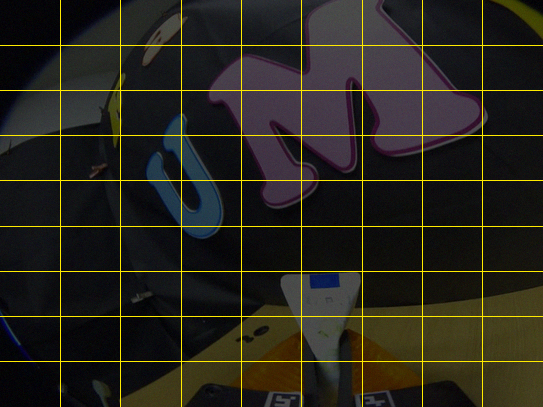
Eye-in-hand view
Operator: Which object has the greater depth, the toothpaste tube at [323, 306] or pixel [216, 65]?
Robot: Pixel [216, 65].
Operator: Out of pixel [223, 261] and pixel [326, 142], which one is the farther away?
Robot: Pixel [223, 261].
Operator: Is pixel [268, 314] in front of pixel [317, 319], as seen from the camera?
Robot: No.
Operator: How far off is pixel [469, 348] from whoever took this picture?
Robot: 18.3 centimetres.
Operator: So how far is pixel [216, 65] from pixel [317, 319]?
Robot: 47.6 centimetres.
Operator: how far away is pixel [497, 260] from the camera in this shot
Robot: 21.5 centimetres.
